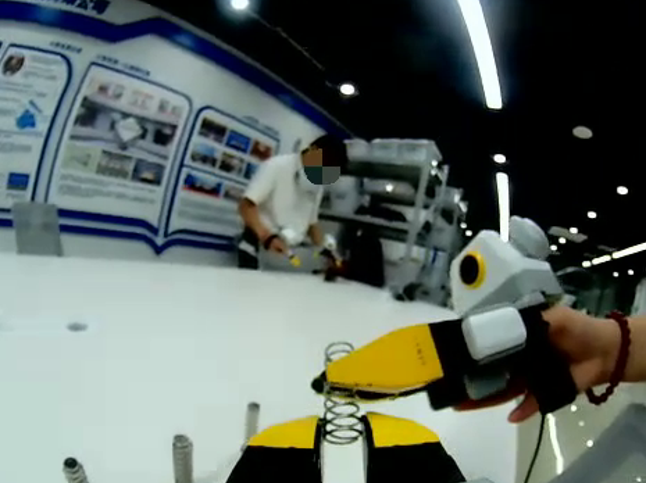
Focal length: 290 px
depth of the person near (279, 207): 1.62 metres.
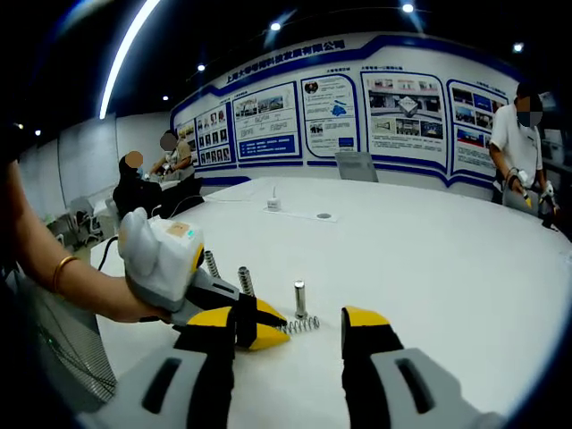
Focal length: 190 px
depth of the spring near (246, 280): 0.24 metres.
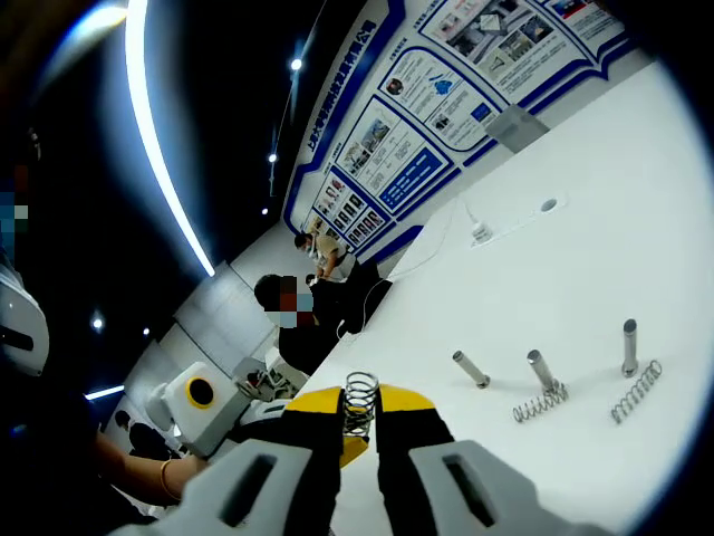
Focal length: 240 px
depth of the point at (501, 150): 1.60 metres.
